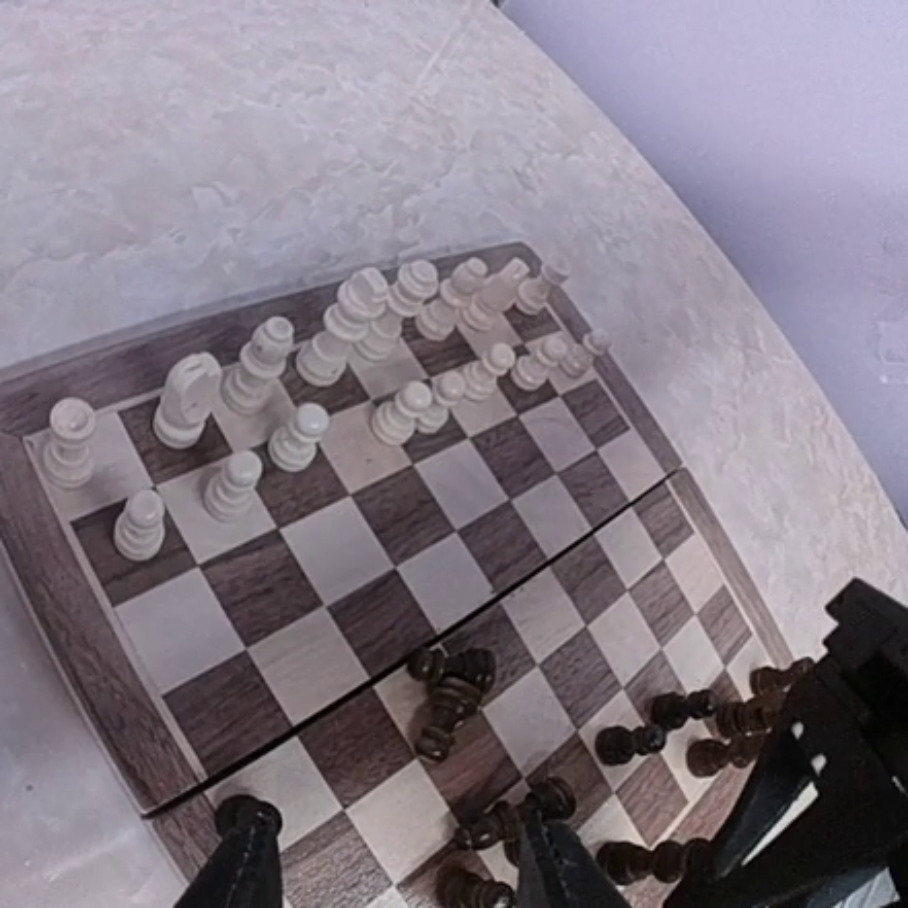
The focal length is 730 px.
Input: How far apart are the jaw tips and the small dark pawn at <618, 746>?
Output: I'd put it at 18.3 cm.
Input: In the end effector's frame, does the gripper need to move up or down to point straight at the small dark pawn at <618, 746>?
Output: Move down.
